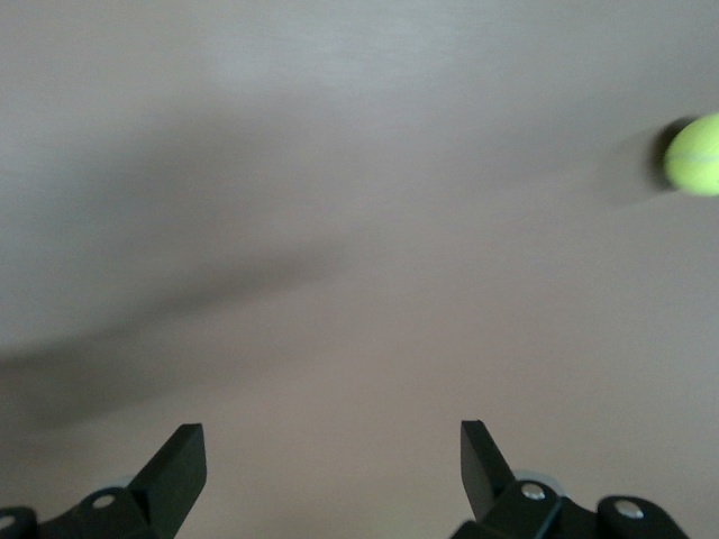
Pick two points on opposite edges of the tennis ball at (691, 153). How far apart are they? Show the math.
Actual size ≈ 6.2 cm
Edges: (691, 124), (691, 193)
Size in the image = 193 - 124 = 69 px
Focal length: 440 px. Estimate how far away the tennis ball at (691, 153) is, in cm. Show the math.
Depth = focal length × actual size / size in the image = 440 × 6.2 / 69 = 39.5 cm
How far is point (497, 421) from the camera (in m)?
0.492
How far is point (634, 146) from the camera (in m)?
0.397
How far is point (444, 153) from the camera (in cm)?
37.0
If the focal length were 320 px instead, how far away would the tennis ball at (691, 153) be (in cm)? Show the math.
Depth = focal length × actual size / size in the image = 320 × 6.2 / 69 = 28.8 cm
